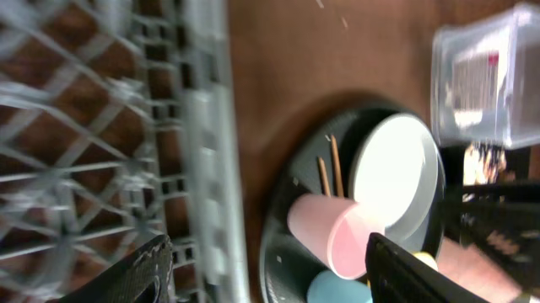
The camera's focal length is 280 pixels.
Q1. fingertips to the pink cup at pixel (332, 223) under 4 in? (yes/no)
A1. No

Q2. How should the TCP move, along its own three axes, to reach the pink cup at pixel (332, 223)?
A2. 2.3 in right, then 3.9 in down, then 5.0 in forward

